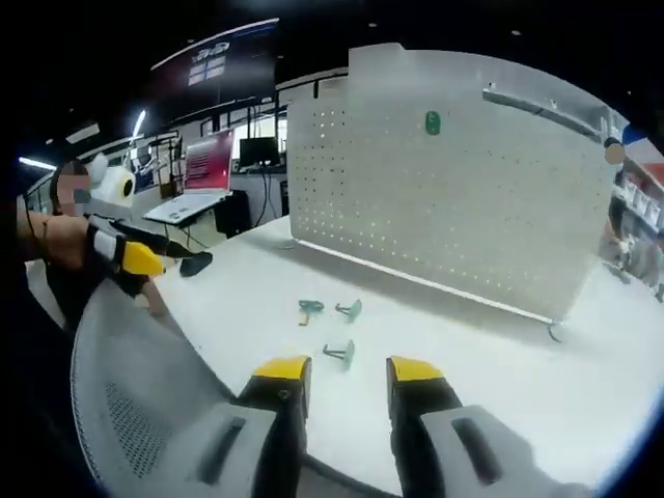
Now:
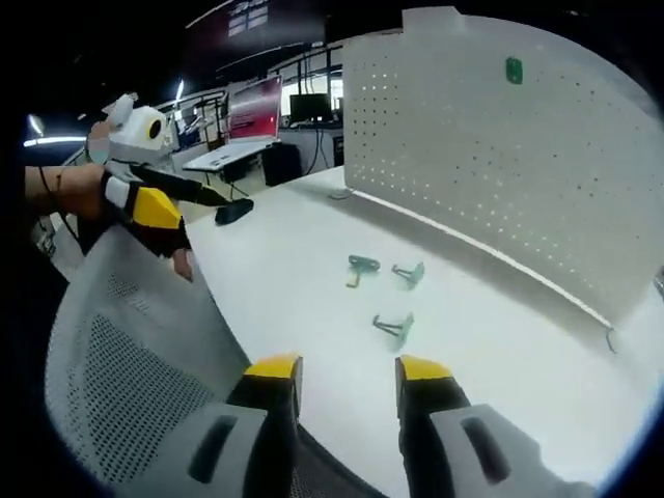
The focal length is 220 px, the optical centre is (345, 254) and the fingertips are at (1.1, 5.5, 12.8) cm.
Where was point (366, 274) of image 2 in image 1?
[313, 313]
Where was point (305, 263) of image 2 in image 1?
[262, 308]
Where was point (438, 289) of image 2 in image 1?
[375, 320]
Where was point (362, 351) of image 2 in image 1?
[316, 373]
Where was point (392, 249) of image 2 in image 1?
[334, 291]
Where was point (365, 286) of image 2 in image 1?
[313, 324]
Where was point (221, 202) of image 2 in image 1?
[185, 254]
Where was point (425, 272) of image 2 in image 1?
[363, 307]
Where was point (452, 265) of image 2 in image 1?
[388, 298]
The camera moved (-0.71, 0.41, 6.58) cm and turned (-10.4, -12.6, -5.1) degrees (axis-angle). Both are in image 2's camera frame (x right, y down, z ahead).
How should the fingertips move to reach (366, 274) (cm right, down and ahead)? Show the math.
Match in image 1: (313, 313)
Lens distortion: small
With the camera's turn undone = (313, 313) rotated by (10.4, 12.6, 5.1) degrees = (359, 270)
Shift in x = 359 - 366 = -7 px, too small to triangulate
Depth ≈ 29.9 cm
Right of the camera = (x - centre x) · depth / focal length = (366 - 345) · 29.9 / 220 = 2.9 cm
Down from the camera = (y - centre y) · depth / focal length = (274 - 254) · 29.9 / 220 = 2.7 cm
Offset = (right, down, depth) - fingertips = (2.9, 2.7, 29.9) - (1.1, 5.5, 12.8) = (1.8, -2.8, 17.1) cm
Between the fingers? no
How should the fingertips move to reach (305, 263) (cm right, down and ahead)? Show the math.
Match in image 1: (262, 308)
Lens distortion: small
With the camera's turn undone = (262, 308) rotated by (10.4, 12.6, 5.1) degrees = (313, 260)
Shift in x = 313 - 305 = 8 px, too small to triangulate
Depth ≈ 32.0 cm
Right of the camera = (x - centre x) · depth / focal length = (305 - 345) · 32.0 / 220 = -5.8 cm
Down from the camera = (y - centre y) · depth / focal length = (263 - 254) · 32.0 / 220 = 1.3 cm
Offset = (right, down, depth) - fingertips = (-5.8, 1.3, 32.0) - (1.1, 5.5, 12.8) = (-6.9, -4.2, 19.2) cm
Between the fingers? no
